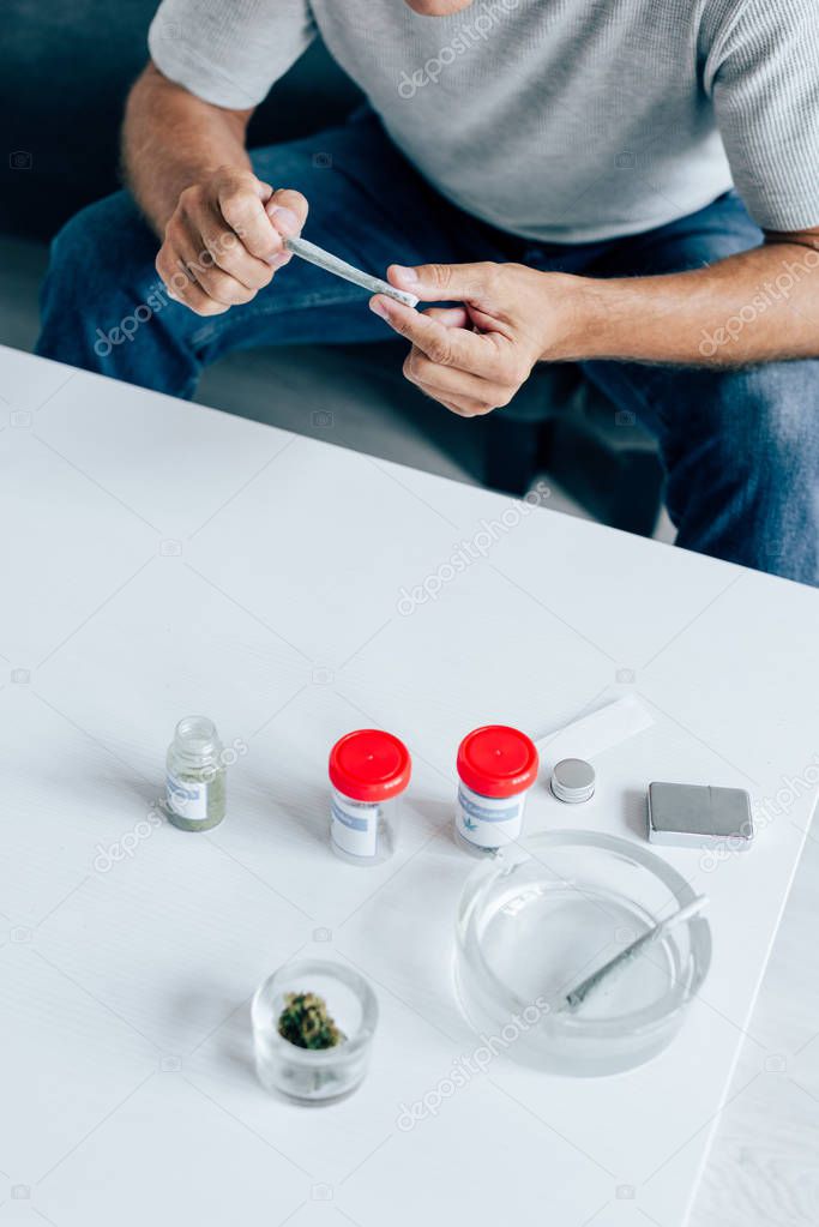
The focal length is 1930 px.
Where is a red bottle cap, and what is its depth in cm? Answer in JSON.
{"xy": [369, 765], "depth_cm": 113.8}
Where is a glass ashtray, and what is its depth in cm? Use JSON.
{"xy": [570, 942], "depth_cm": 112.8}
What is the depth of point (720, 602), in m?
1.31
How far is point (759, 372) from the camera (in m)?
1.57
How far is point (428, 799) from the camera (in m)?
1.20
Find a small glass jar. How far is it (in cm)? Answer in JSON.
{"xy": [313, 1062], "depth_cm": 102.9}
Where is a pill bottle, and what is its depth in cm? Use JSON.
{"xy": [367, 794], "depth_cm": 112.4}
